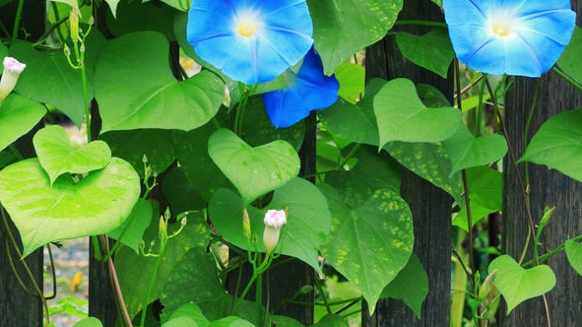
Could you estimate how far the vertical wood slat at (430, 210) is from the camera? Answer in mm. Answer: About 1274 mm.
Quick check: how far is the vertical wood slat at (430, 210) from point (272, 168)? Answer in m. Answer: About 0.20 m.
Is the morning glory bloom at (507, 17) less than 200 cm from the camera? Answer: Yes.
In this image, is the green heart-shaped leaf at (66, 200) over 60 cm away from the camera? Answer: Yes.
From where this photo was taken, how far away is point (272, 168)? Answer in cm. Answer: About 113 cm.
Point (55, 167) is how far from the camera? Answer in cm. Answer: About 110 cm.
